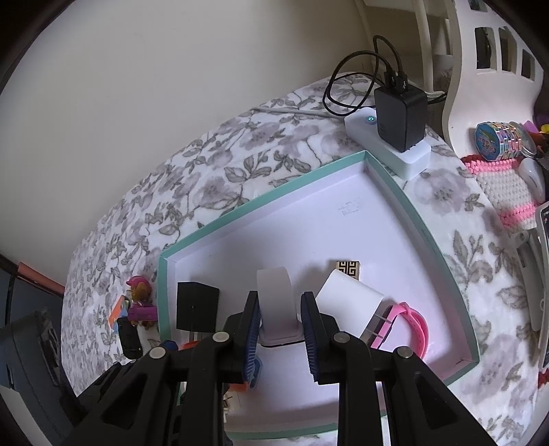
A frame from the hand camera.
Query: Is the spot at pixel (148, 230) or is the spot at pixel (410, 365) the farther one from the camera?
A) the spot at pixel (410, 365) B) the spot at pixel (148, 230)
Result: B) the spot at pixel (148, 230)
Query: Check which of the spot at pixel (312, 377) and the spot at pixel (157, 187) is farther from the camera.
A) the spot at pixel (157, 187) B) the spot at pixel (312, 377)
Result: A) the spot at pixel (157, 187)
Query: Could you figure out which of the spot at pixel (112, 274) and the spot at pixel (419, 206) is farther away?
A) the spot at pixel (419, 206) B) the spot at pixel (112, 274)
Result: B) the spot at pixel (112, 274)
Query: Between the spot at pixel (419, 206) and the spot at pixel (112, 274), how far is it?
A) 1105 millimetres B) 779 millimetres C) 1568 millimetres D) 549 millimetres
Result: D) 549 millimetres
